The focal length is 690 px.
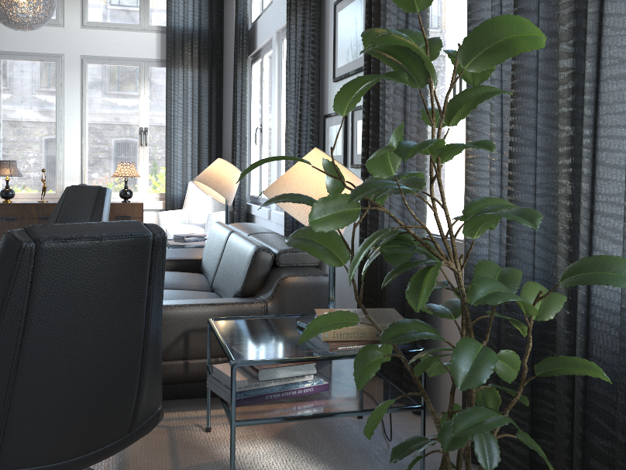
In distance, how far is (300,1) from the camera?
14.2 ft

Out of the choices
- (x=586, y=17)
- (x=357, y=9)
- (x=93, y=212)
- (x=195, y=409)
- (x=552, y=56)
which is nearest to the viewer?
(x=586, y=17)

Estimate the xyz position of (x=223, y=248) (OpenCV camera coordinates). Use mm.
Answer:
(-465, 69, 3586)

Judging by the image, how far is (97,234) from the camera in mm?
1543

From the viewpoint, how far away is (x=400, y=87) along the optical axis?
107 inches

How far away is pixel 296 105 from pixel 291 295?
2010mm

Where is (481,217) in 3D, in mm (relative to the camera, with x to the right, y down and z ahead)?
(333, -35, 1357)

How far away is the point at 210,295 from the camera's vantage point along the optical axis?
332 centimetres

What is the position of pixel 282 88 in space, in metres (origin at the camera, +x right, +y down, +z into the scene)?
(-0.25, -1.19, 5.53)

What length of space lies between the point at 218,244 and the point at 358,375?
96.8 inches

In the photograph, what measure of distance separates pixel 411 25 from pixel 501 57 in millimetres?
1442

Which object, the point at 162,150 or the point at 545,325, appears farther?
the point at 162,150

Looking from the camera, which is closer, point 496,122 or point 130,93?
point 496,122

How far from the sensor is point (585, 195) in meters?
1.61

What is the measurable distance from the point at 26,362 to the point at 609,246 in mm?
1330

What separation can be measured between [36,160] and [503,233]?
591 centimetres

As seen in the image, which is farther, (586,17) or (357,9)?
(357,9)

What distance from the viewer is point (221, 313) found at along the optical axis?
104 inches

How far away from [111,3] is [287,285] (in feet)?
17.4

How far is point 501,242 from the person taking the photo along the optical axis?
2.08 m

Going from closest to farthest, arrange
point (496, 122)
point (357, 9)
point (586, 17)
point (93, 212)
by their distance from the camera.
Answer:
1. point (586, 17)
2. point (496, 122)
3. point (357, 9)
4. point (93, 212)

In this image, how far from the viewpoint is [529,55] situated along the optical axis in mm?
1869

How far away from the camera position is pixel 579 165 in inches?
66.9
